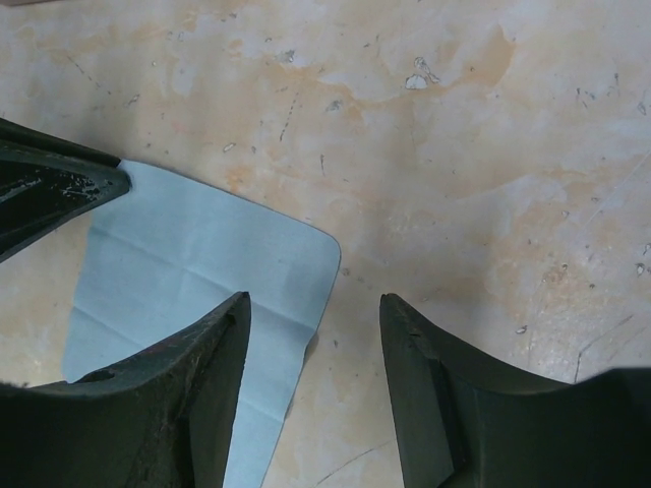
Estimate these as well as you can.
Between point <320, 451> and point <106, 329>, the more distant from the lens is point <106, 329>.
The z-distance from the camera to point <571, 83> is 5 in.
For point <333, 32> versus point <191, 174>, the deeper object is point <191, 174>.
